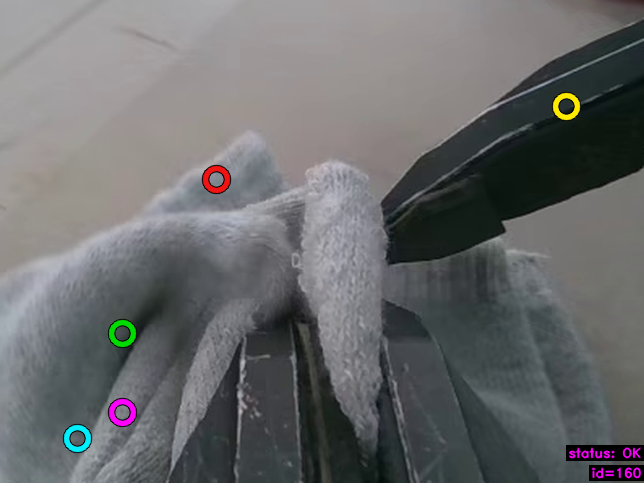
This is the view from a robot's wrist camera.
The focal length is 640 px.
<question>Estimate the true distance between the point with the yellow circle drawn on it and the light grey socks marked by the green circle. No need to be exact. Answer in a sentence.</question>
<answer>A string stretched from the point with the yellow circle drawn on it to the light grey socks marked by the green circle would measure 3 in.</answer>
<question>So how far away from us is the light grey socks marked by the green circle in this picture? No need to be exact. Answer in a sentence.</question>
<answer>The range from the camera to the light grey socks marked by the green circle is 4 in.</answer>
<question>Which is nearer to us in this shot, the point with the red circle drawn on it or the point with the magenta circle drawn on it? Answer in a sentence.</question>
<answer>Of the point with the red circle drawn on it and the point with the magenta circle drawn on it, the shallower in depth is the point with the magenta circle drawn on it.</answer>
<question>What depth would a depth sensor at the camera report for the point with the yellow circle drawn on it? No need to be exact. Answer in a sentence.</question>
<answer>Looking through the camera, the point with the yellow circle drawn on it is about 4 in away.</answer>
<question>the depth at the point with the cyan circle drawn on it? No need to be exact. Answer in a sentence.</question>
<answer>Seen from the camera, the point with the cyan circle drawn on it lies at a depth of 4 in.</answer>
